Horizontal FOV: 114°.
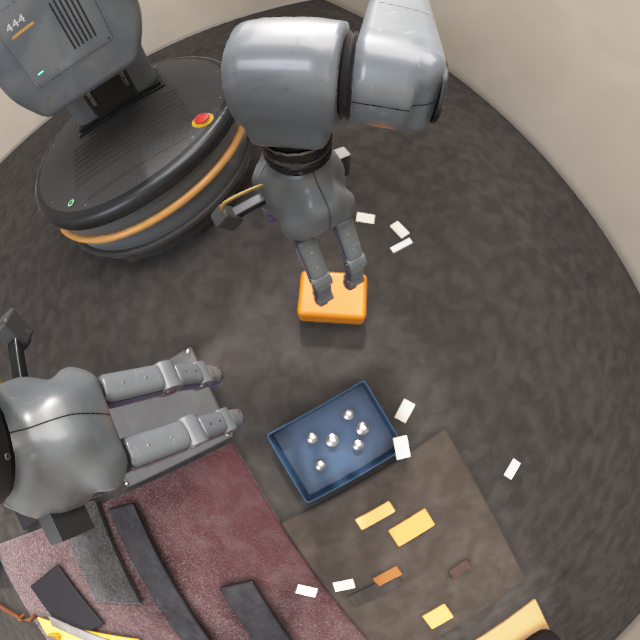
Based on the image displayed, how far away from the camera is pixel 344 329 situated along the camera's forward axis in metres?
0.690

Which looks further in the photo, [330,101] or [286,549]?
[286,549]

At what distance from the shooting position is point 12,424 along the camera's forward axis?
0.097m

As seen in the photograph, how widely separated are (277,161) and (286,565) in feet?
2.373

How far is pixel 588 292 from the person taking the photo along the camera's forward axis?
0.694 metres

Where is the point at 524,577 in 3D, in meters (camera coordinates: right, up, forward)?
(0.503, -0.634, 0.495)

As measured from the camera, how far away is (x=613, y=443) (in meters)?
0.581

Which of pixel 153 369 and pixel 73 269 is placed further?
pixel 73 269

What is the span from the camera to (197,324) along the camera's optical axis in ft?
2.305

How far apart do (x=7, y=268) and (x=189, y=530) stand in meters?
1.114

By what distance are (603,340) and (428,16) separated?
3.020ft

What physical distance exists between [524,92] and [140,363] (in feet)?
4.599

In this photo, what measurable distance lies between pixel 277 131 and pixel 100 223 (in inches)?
20.65

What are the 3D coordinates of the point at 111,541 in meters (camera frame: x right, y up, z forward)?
(-0.512, -0.544, 0.540)

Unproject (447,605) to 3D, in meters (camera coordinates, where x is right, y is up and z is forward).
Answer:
(0.294, -0.659, 0.493)

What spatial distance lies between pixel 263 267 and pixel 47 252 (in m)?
0.783

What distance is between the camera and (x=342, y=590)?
0.519 m

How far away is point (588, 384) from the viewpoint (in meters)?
0.630

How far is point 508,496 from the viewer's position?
0.575 metres

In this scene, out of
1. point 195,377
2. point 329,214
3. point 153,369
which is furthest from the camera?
point 329,214

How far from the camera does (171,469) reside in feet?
2.025

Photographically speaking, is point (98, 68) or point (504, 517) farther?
point (504, 517)

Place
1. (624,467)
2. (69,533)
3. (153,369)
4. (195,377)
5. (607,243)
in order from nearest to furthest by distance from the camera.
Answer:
(69,533), (153,369), (195,377), (624,467), (607,243)
